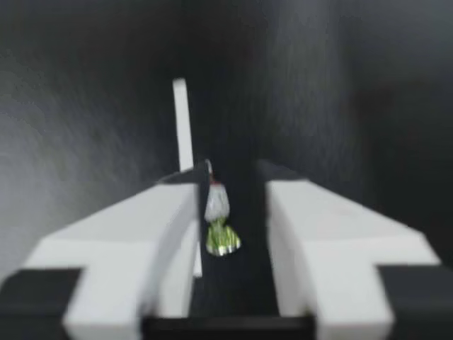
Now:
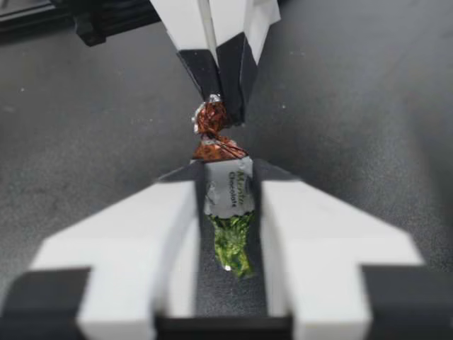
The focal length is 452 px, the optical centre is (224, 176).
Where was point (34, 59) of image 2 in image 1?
out of view
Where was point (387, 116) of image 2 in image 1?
out of view
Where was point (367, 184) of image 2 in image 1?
[277, 31]
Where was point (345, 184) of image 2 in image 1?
[255, 30]
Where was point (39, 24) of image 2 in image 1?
out of view
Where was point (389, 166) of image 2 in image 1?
[301, 14]
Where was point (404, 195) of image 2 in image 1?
[311, 43]
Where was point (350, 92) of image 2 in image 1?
out of view
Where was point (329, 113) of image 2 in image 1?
out of view
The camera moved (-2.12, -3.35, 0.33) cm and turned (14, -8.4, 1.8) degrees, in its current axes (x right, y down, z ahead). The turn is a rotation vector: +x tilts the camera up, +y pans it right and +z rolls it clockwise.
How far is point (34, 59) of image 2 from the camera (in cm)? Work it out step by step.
In image 1: out of view, so can't triangulate
Depth: about 53.2 cm
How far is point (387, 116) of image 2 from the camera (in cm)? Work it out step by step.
In image 1: out of view, so can't triangulate
Depth: about 38.6 cm
